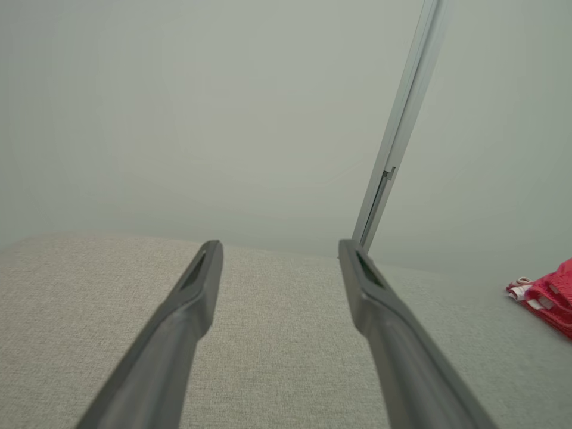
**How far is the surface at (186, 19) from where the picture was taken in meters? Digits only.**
0.60

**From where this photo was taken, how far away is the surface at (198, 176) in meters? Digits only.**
0.72

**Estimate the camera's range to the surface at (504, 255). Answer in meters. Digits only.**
0.88

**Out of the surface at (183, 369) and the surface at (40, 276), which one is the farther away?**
surface at (40, 276)

